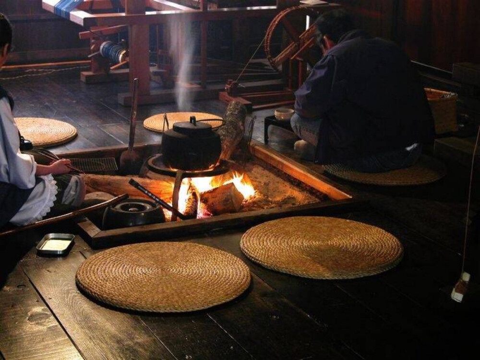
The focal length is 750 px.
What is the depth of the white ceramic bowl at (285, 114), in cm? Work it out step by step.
Edges: (274, 113), (293, 113)
Real span ≈ 14.7 cm
Apparent span = 293 - 274 = 19 px
Depth = focal length · real span / apparent span = 750 · 14.7 / 19 = 580.3 cm
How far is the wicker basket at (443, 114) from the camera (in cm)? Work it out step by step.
Edges: (430, 88), (442, 134)
Real span ≈ 34.0 cm
Apparent span = √((442 - 430)² + (134 - 88)²) = 48 px
Depth = focal length · real span / apparent span = 750 · 34.0 / 48 = 531.2 cm
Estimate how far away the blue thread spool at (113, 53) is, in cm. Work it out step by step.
Edges: (99, 52), (128, 52)
Real span ≈ 28.0 cm
Apparent span = 128 - 99 = 29 px
Depth = focal length · real span / apparent span = 750 · 28.0 / 29 = 724.1 cm
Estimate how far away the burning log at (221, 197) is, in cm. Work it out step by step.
Edges: (205, 208), (241, 194)
Real span ≈ 21.6 cm
Apparent span = √((241 - 205)² + (208 - 194)²) = 39 px
Depth = focal length · real span / apparent span = 750 · 21.6 / 39 = 415.4 cm
